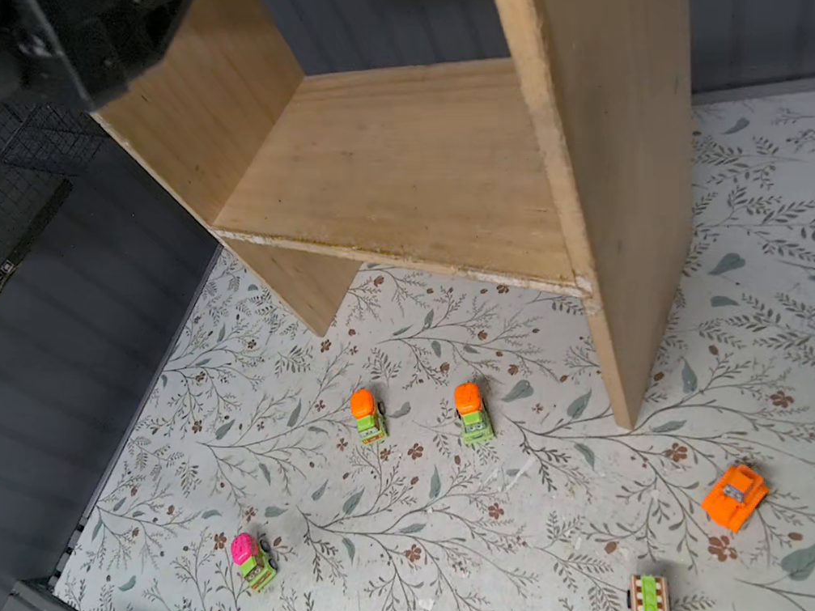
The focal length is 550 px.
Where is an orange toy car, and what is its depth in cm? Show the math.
Position in the image: (740, 490)
Opposite edges: (716, 522), (754, 471)
Apparent size = √((754 - 716)² + (522 - 471)²) = 64 px
Real size ≈ 4.5 cm
Distance from the camera = focal length × real size / apparent size = 550 × 4.5 / 64 = 38.7 cm
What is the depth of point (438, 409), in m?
0.59
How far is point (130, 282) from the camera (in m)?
0.86
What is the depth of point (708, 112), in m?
0.61
